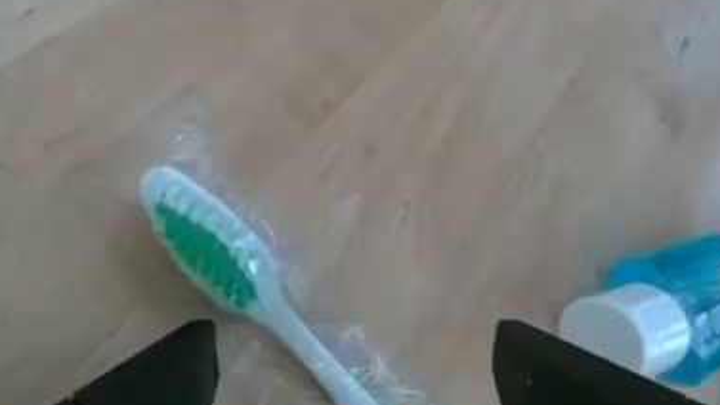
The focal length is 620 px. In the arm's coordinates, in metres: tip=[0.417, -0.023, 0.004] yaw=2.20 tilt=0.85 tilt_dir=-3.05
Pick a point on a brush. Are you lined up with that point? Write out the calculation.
Brush: at (298, 333)
Spot straight below the gripper: (315, 351)
Gap right in the image: about -0.003 m
Gap up in the image: about 0.002 m
Image right, in the arm's axes = (cos(yaw), sin(yaw)) = (cos(2.20), sin(2.20)) = (-0.589, 0.808)
Image up, in the arm's axes = (-sin(yaw), cos(yaw)) = (-0.808, -0.589)
Move = gap right * image right + gap up * image up = -0.003 * (-0.589, 0.808) + 0.002 * (-0.808, -0.589) = (0.000, -0.004) m
New position = tip + move = (0.417, -0.023) + (0.000, -0.004) = (0.417, -0.027) m
Distance to move = sqrt(0.000^2 + (-0.004)^2) = 0.004 m
Lined up (within 0.02 m)? 0.004 < 0.02, so yes
